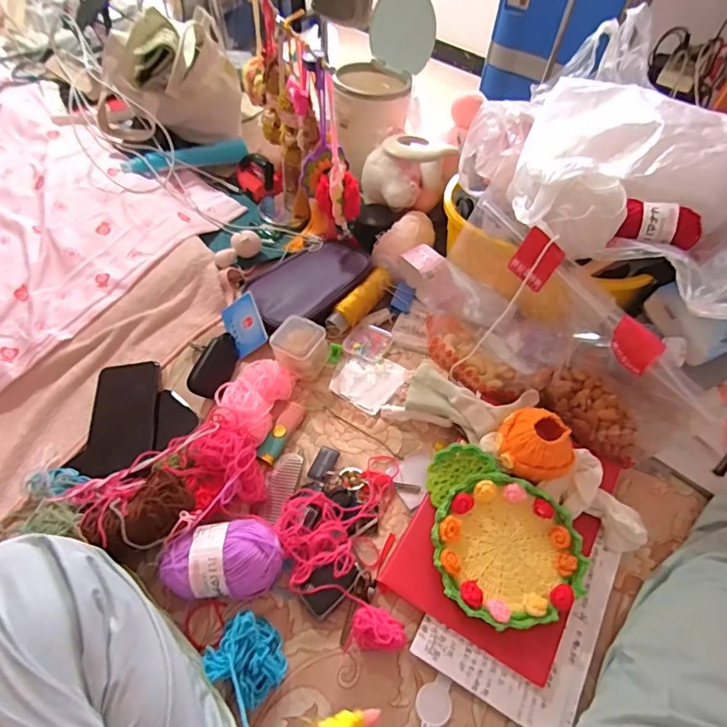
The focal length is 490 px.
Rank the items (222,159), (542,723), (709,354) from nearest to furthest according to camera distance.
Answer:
(542,723) < (709,354) < (222,159)

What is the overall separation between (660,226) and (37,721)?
675mm

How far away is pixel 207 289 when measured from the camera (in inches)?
27.90

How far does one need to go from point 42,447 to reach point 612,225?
67.2 centimetres

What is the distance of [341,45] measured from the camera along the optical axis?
160.2 centimetres

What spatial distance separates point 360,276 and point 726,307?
419mm

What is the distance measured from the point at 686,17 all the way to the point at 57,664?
7.303 feet

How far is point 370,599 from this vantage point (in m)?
0.49

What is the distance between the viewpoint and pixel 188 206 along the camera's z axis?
0.80m

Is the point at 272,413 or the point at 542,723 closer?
the point at 542,723

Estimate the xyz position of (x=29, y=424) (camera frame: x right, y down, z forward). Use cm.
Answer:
(-40.5, 7.4, 58.9)

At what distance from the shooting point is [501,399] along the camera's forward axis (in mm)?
594

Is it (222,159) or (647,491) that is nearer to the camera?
(647,491)

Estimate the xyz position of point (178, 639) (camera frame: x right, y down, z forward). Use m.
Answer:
(-0.163, 0.243, 0.428)

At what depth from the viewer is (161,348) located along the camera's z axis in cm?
66.8

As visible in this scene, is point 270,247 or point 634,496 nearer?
point 634,496

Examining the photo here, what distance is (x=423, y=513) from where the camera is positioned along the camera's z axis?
52.3 centimetres

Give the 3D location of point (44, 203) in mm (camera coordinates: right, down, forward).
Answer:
(-506, -254, 770)

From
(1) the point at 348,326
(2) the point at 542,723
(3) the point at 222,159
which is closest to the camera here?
(2) the point at 542,723

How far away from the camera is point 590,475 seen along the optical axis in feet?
1.72

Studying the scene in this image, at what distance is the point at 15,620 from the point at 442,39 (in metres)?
2.77

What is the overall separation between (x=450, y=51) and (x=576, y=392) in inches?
96.26

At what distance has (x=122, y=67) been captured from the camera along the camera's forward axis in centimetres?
77.8
